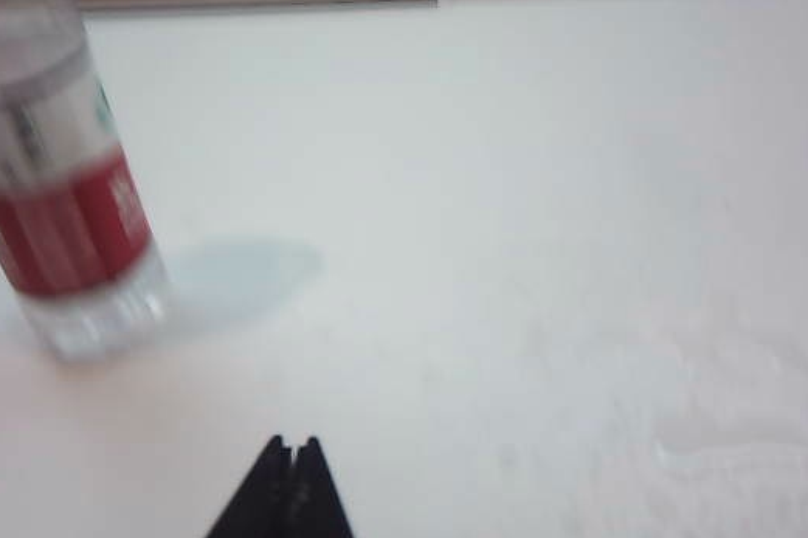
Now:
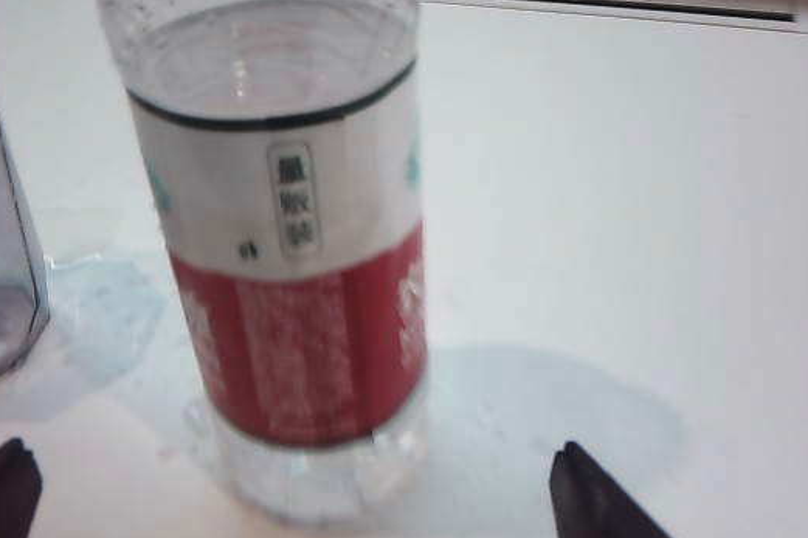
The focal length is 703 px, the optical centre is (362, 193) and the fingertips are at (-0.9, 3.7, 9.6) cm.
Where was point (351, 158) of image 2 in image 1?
[53, 107]
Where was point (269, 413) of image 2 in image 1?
[46, 275]
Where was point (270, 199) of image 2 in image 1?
[14, 138]
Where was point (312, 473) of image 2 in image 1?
[93, 324]
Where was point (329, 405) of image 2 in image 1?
[82, 260]
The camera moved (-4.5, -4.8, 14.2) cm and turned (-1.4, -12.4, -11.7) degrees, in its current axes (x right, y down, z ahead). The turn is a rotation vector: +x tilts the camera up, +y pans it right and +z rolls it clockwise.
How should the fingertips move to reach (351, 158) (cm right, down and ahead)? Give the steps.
Match in image 1: (53, 107)
Lens distortion: small
Corrected for the turn = (53, 107) rotated by (1.4, 12.4, 11.7) degrees = (243, 53)
Disparity in x = 243 − 351 = -108 px
Pixels from centre = 243 − 362 = -119 px
Depth = (focal length × move right − pixels from centre × move ahead) / disparity = (703 × (-4.5) − (-119) × 14.2) / (-108) = (-3163.5 − (-1689.8)) / (-108) = -1473.7 / (-108) = 13.6 cm
Right of the camera = (x − centre x) × depth / focal length = (351 − 362) × 13.6 / 703 = -0.2 cm
Down from the camera = (y − centre y) × depth / focal length = (158 − 193) × 13.6 / 703 = -0.7 cm
Offset = (right, down, depth) − fingertips = (-0.2, -0.7, 13.6) − (-0.9, 3.7, 9.6) = (0.7, -4.4, 4.0) cm
If I closed now, would that point be between the fingertips? no
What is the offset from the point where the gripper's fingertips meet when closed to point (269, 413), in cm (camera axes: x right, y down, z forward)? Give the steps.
Match in image 1: (46, 275)
Lens distortion: small
Corrected for the turn = (46, 275) rotated by (1.4, 12.4, 11.7) degrees = (207, 206)
Disparity in y = 206 − 413 = -207 px
Pixels from centre = 206 − 193 = 13 px
Depth = (focal length × move down − pixels from centre × move ahead) / disparity = (703 × (-4.8) − 13 × 14.2) / (-207) = (-3374.4 − 184.6) / (-207) = -3559 / (-207) = 17.2 cm
Right of the camera = (x − centre x) × depth / focal length = (269 − 362) × 17.2 / 703 = -2.3 cm
Down from the camera = (y − centre y) × depth / focal length = (413 − 193) × 17.2 / 703 = 5.4 cm
Offset = (right, down, depth) − fingertips = (-2.3, 5.4, 17.2) − (-0.9, 3.7, 9.6) = (-1.4, 1.7, 7.6) cm
If I closed now, would that point be between the fingertips? no
